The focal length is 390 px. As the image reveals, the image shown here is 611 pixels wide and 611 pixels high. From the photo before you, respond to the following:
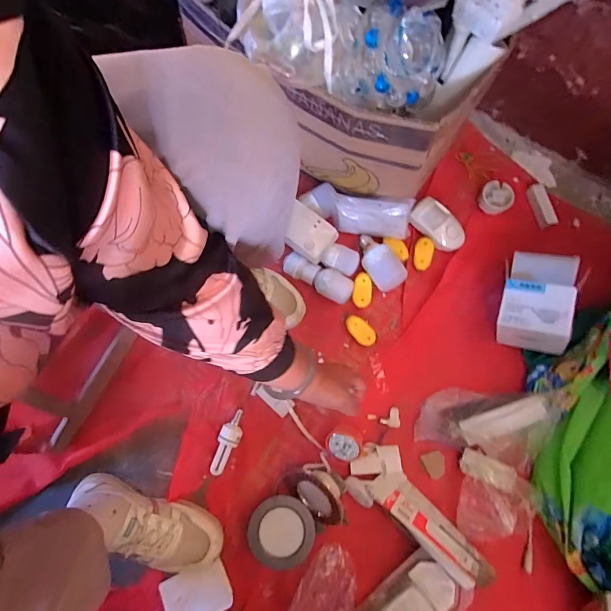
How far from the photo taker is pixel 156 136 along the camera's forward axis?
10.77 inches

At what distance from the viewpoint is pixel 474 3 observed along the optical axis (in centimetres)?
42.0

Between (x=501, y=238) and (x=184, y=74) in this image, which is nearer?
(x=184, y=74)

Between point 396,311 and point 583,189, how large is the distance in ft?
1.54

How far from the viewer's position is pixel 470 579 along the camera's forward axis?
0.55 meters

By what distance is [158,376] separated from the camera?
67.3 cm

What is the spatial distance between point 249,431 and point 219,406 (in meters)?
0.07

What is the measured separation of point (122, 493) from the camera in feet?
1.88

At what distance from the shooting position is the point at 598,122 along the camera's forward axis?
0.68 meters

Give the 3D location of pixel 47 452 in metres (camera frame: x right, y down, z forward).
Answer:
(-0.415, 0.237, 0.623)

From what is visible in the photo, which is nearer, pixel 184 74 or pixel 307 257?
pixel 184 74

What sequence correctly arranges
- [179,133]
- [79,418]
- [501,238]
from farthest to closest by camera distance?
[501,238] > [79,418] > [179,133]

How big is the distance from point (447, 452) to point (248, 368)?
0.42 metres

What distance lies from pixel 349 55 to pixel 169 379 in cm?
55.4

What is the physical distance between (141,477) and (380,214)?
0.58 meters

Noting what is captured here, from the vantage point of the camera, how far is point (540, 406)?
0.62m

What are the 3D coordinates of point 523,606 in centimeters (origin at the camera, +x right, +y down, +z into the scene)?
(35.2, 48.6, 62.8)

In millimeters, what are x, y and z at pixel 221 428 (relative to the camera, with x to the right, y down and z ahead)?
(-134, 199, 624)

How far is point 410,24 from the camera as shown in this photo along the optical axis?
43.9 cm

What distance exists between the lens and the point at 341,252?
26.81 inches

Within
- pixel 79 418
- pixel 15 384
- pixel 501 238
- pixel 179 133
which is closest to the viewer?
pixel 15 384

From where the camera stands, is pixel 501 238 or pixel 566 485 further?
pixel 501 238

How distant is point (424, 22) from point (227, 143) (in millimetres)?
328
